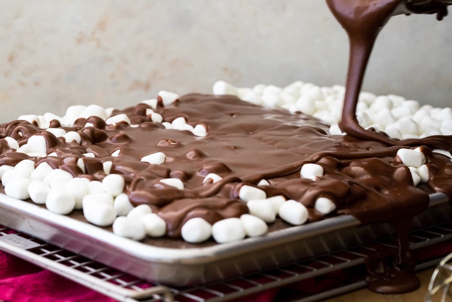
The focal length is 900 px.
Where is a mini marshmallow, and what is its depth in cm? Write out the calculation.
Position in the image: (228, 230)
Opposite edges: (212, 233), (244, 228)
Size in the image = √((244 − 212)² + (233 − 228)²) = 32 px
True size ≈ 1.4 cm
Depth = focal length × true size / size in the image = 900 × 1.4 / 32 = 39.4 cm
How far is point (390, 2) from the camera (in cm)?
49.0
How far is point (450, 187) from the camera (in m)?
0.454
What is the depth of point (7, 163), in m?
0.475
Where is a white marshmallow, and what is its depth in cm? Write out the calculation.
Position in the image: (99, 213)
Opposite edges: (83, 209), (115, 217)
Size in the image = √((115 − 83)² + (217 − 209)²) = 33 px
True size ≈ 1.5 cm
Depth = focal length × true size / size in the image = 900 × 1.5 / 33 = 40.9 cm
